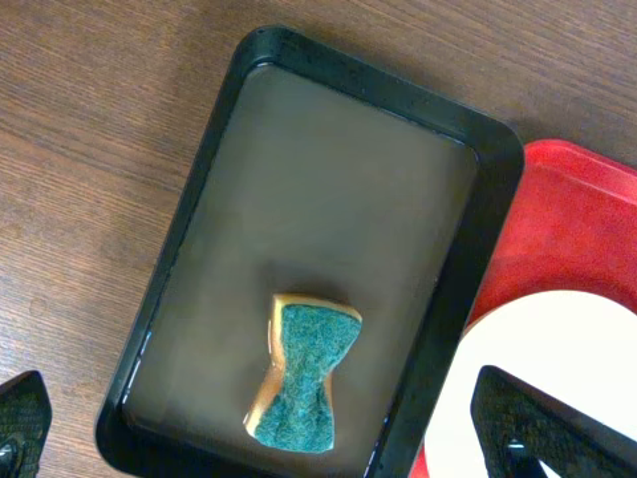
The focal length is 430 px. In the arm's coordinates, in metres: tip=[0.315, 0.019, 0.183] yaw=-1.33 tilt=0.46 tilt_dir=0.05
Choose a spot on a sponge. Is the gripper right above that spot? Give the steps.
Sponge: pixel (313, 325)
Spot straight below the gripper: (235, 291)
Offset right in the image ≈ 0.047 m
Offset up in the image ≈ -0.019 m
Image right, in the arm's axes = (cos(yaw), sin(yaw)) = (cos(-1.33), sin(-1.33)) = (0.238, -0.971)
Image up, in the arm's axes = (-sin(yaw), cos(yaw)) = (0.971, 0.238)
Move = offset right × image right + offset up × image up = 0.047 × (0.238, -0.971) + (-0.019) × (0.971, 0.238) = (-0.007, -0.050) m
Target = tip + move = (0.315, 0.019) + (-0.007, -0.050) = (0.308, -0.031) m
Length of the move = √((-0.007)² + (-0.050)²) = 0.050 m
Lined up (within 0.02 m)? 0.050 ≥ 0.02, so no
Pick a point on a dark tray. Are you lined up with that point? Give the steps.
Dark tray: pixel (356, 174)
Spot straight below the gripper: (235, 291)
Offset right in the image ≈ 0.081 m
Offset up in the image ≈ 0.078 m
Image right, in the arm's axes = (cos(yaw), sin(yaw)) = (cos(-1.33), sin(-1.33)) = (0.238, -0.971)
Image up, in the arm's axes = (-sin(yaw), cos(yaw)) = (0.971, 0.238)
Move = offset right × image right + offset up × image up = 0.081 × (0.238, -0.971) + 0.078 × (0.971, 0.238) = (0.095, -0.060) m
Target = tip + move = (0.315, 0.019) + (0.095, -0.060) = (0.410, -0.041) m
Length of the move = √(0.095² + (-0.060)²) = 0.112 m
Lined up (within 0.02 m)? 0.112 ≥ 0.02, so no
